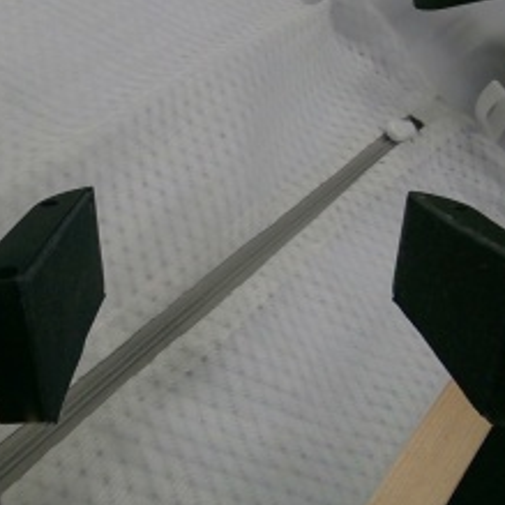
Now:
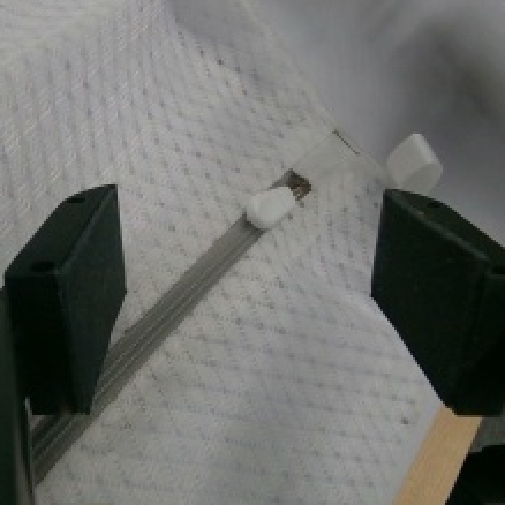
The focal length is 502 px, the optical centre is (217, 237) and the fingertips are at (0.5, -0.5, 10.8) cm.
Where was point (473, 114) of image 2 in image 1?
out of view
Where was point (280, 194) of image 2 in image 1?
[406, 125]
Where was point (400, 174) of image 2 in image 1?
[484, 109]
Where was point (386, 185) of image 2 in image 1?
[474, 127]
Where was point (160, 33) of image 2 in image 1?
[325, 36]
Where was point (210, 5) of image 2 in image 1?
[358, 18]
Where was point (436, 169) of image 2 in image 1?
out of view
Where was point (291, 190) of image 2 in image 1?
[413, 123]
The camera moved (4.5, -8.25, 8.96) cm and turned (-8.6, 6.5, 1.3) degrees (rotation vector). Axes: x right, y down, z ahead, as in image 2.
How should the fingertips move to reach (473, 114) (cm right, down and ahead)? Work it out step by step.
Match in image 1: out of view, so can't triangulate
Estimated depth ≈ 23.1 cm
Right of the camera = (x − centre x) × depth ÷ focal length = (473 − 217) × 23.1 ÷ 502 = 11.8 cm
Down from the camera = (y − centre y) × depth ÷ focal length = (114 − 237) × 23.1 ÷ 502 = -5.7 cm
Offset = (right, down, depth) − fingertips = (11.8, -5.7, 23.1) − (0.5, -0.5, 10.8) = (11.3, -5.2, 12.3) cm
Between the fingers? no
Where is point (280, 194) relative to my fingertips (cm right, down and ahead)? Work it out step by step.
Match in image 1: (406, 125)
Lens distortion: small
With the camera's turn undone = (406, 125) rotated by (8.6, -6.5, -1.3) degrees = (347, 44)
Parallax in y = 44 − 194 = -150 px
Pixels from centre = 44 − 237 = -193 px
Depth = (focal length × move down − pixels from centre × move ahead) ÷ parallax = (502 × (-8.25) − (-193) × 8.96) ÷ (-150) = (-4141.5 − (-1729.28)) ÷ (-150) = -2412.22 ÷ (-150) = 16.1 cm
Right of the camera = (x − centre x) × depth ÷ focal length = (280 − 217) × 16.1 ÷ 502 = 2.0 cm
Down from the camera = (y − centre y) × depth ÷ focal length = (194 − 237) × 16.1 ÷ 502 = -1.4 cm
Offset = (right, down, depth) − fingertips = (2.0, -1.4, 16.1) − (0.5, -0.5, 10.8) = (1.5, -0.9, 5.3) cm
Between the fingers? no
